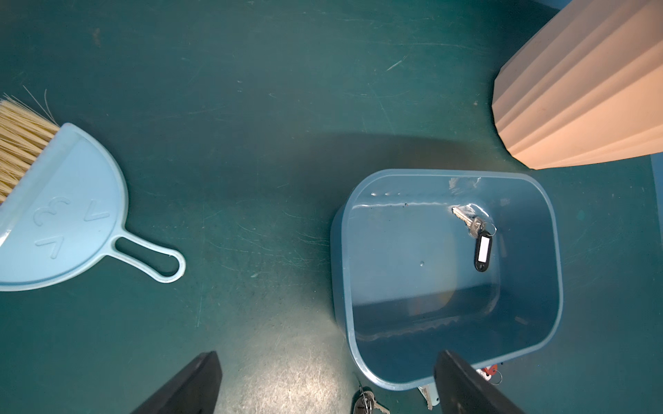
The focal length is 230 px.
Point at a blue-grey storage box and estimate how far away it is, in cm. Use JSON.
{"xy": [343, 273], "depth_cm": 16.9}
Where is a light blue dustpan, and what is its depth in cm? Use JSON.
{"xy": [60, 215], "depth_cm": 17.1}
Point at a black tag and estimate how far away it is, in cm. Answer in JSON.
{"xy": [483, 251], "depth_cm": 28.6}
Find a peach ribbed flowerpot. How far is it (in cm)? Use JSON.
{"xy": [581, 90], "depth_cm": 22.0}
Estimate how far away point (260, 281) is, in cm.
21.4
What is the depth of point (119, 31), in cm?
19.5
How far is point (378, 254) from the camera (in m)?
0.248
